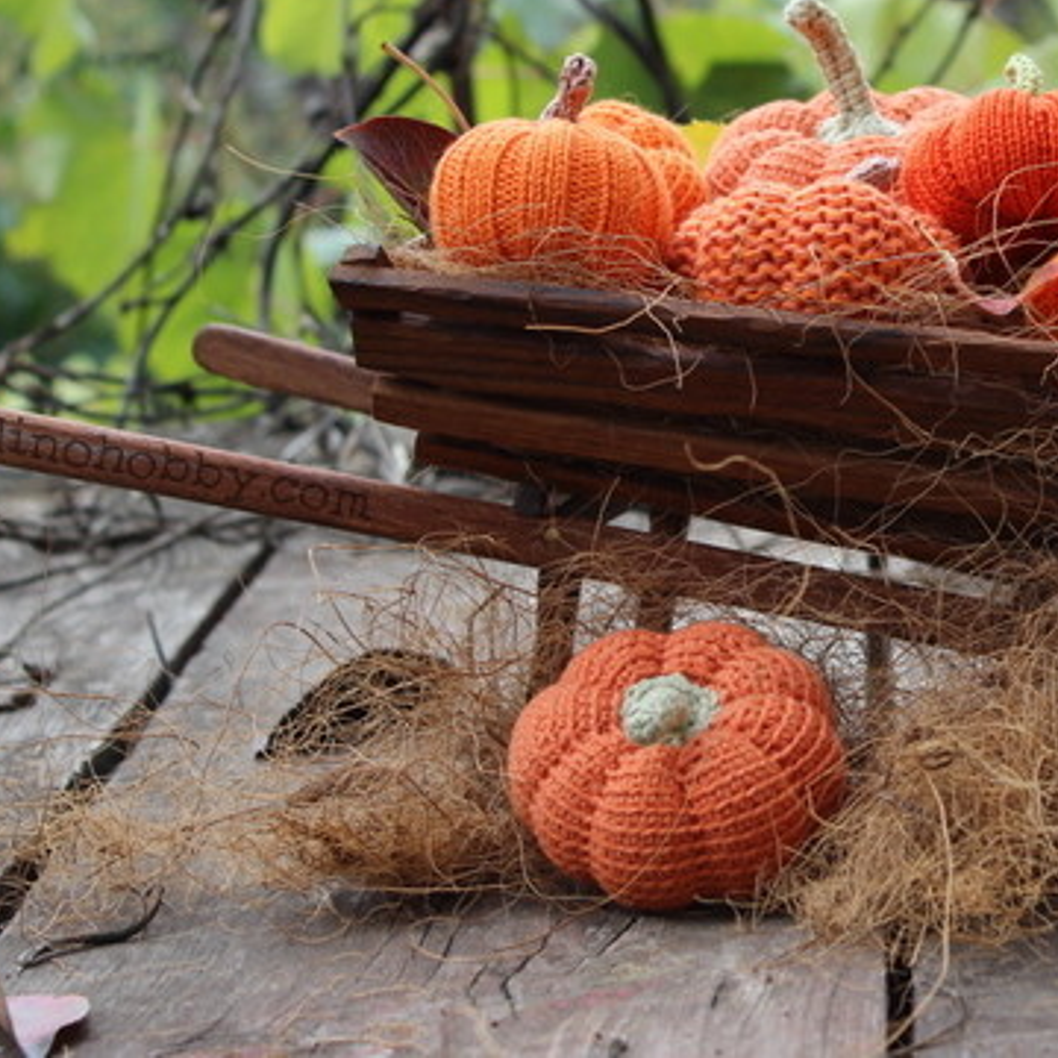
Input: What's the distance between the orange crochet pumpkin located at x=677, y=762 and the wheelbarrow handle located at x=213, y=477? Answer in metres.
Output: 0.137 m
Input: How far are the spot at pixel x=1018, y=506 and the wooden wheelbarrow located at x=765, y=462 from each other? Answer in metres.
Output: 0.055 m
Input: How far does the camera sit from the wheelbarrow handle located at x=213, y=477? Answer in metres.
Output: 0.695 m
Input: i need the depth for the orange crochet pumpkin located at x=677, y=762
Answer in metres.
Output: 0.631 m
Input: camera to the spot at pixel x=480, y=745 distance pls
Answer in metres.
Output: 0.684 m
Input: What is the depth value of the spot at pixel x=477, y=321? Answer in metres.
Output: 0.672 m
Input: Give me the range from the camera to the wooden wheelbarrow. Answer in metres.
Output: 0.673 m
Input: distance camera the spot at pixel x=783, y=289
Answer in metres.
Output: 0.657 m
